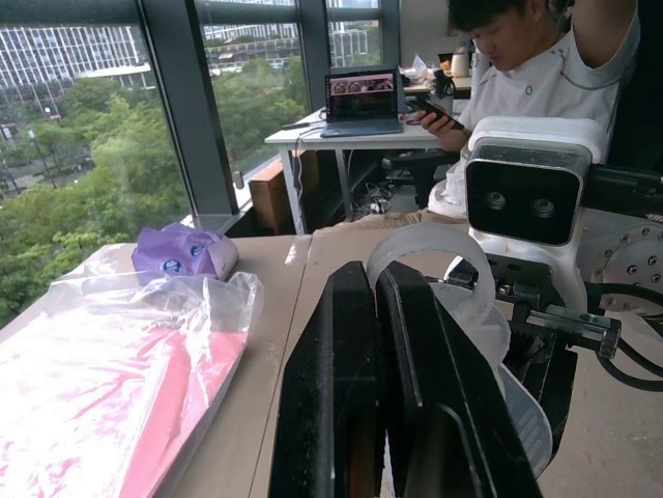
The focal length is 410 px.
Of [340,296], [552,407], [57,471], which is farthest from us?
[57,471]

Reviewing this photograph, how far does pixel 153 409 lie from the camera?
1.132ft

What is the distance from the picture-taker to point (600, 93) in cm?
85.2

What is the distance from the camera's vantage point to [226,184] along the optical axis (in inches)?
44.61

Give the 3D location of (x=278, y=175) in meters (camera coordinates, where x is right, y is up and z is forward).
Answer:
(-0.150, 0.226, 1.186)

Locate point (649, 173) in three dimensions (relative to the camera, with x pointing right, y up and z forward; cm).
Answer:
(10.7, 2.8, 13.8)

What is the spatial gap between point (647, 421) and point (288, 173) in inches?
38.68

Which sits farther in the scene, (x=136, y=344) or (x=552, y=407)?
(x=136, y=344)

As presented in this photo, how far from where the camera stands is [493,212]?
164 mm

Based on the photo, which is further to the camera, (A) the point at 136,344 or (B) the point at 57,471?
(A) the point at 136,344

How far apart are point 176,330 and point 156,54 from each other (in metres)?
0.884

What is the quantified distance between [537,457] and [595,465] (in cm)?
22.7

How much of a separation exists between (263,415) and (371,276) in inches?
12.20

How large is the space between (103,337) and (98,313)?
5.0 centimetres

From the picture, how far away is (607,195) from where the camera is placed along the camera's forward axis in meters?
0.143

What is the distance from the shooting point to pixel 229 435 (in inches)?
13.55

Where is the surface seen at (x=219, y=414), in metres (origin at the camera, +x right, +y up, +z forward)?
(-0.098, -0.140, 0.365)

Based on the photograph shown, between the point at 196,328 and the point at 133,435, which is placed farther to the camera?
the point at 196,328

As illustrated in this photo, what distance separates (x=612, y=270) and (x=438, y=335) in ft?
0.650

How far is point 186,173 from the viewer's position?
1127mm

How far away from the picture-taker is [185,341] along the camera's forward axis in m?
0.430

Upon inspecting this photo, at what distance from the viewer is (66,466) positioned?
300 millimetres

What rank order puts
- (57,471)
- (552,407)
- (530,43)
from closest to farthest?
(552,407)
(57,471)
(530,43)
